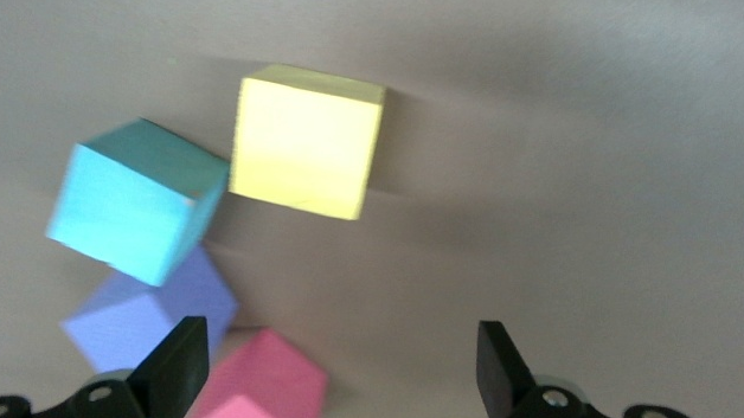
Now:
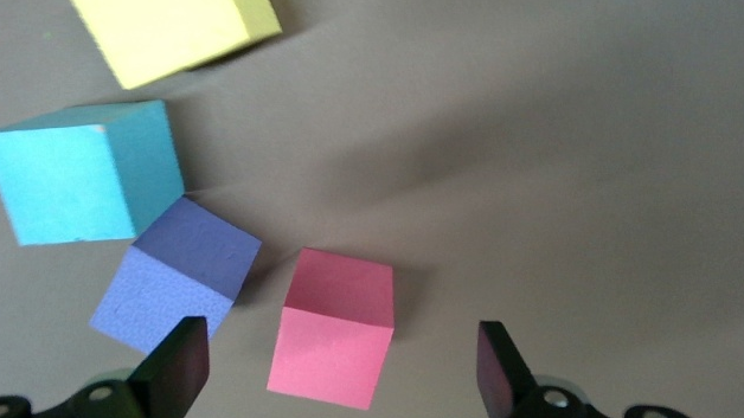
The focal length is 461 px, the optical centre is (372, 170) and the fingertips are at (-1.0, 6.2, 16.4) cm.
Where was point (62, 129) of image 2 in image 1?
[156, 184]
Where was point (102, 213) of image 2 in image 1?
[142, 257]
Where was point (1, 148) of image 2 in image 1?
[91, 166]
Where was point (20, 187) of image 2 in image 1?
[84, 198]
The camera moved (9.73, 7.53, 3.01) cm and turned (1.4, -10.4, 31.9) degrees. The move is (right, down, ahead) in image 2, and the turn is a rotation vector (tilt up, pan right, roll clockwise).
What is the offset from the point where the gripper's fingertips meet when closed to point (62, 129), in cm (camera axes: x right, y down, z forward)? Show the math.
In image 1: (156, 184)
Lens distortion: small
Corrected for the turn = (156, 184) rotated by (-1.4, 10.4, -31.9) degrees = (286, 278)
Disparity in x = 286 − 62 = 224 px
Pixels from centre = 286 − 372 = -86 px
Depth = (focal length × move right − pixels from centre × move ahead) / disparity = (461 × 9.73 − (-86) × 3.01) / 224 = (4485.53 − (-258.86)) / 224 = 4744.39 / 224 = 21.2 cm
Right of the camera = (x − centre x) × depth / focal length = (62 − 372) × 21.2 / 461 = -14.3 cm
Down from the camera = (y − centre y) × depth / focal length = (129 − 170) × 21.2 / 461 = -1.9 cm
From the fingertips = (right, down, depth) − fingertips = (-14.3, -1.9, 21.2) − (-1.0, 6.2, 16.4) = (-13.3, -8.1, 4.8) cm
If I closed now, would that point be between the fingertips? no
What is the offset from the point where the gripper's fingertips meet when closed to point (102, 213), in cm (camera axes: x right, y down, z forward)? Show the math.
In image 1: (142, 257)
Lens distortion: small
Corrected for the turn = (142, 257) rotated by (-1.4, 10.4, -31.9) degrees = (311, 344)
Disparity in x = 311 − 102 = 209 px
Pixels from centre = 311 − 372 = -61 px
Depth = (focal length × move right − pixels from centre × move ahead) / disparity = (461 × 9.73 − (-61) × 3.01) / 209 = (4485.53 − (-183.61)) / 209 = 4669.14 / 209 = 22.3 cm
Right of the camera = (x − centre x) × depth / focal length = (102 − 372) × 22.3 / 461 = -13.1 cm
Down from the camera = (y − centre y) × depth / focal length = (213 − 170) × 22.3 / 461 = 2.1 cm
From the fingertips = (right, down, depth) − fingertips = (-13.1, 2.1, 22.3) − (-1.0, 6.2, 16.4) = (-12.1, -4.1, 5.9) cm
If I closed now, would that point be between the fingertips? no
